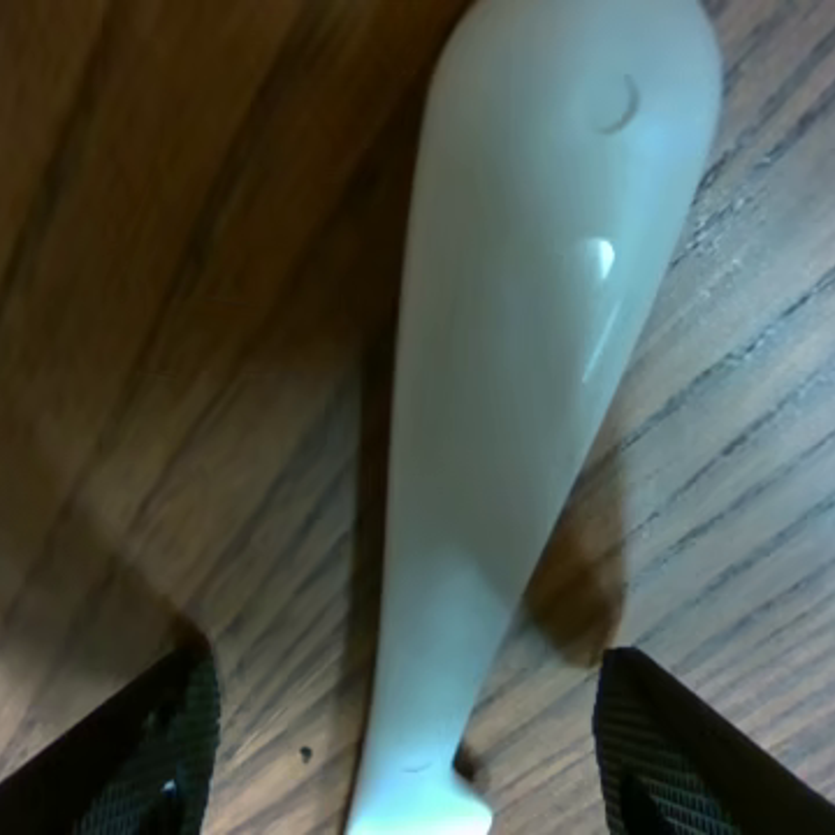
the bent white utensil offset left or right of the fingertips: 1.4 centimeters right
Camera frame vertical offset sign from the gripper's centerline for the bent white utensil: up
